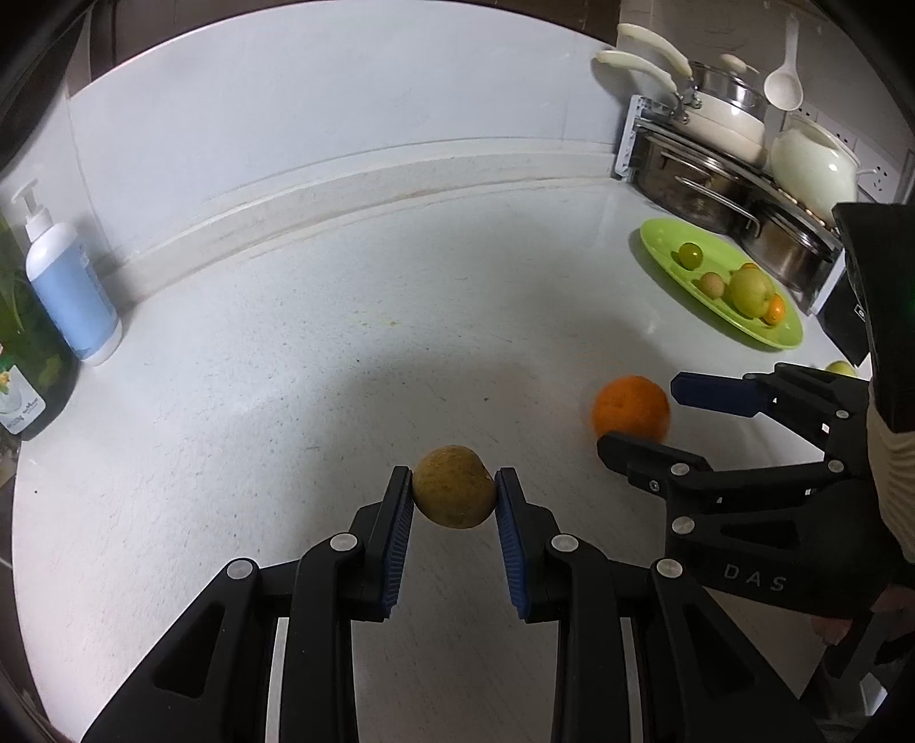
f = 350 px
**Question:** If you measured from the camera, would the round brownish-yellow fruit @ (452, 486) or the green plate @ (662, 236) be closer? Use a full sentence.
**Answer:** Between the round brownish-yellow fruit @ (452, 486) and the green plate @ (662, 236), the one more in the foreground is the round brownish-yellow fruit.

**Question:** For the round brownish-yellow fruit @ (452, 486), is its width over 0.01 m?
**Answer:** Yes

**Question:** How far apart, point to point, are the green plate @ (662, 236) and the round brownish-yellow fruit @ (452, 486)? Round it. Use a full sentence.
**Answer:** The actual distance between the green plate @ (662, 236) and the round brownish-yellow fruit @ (452, 486) is close to 38 cm.

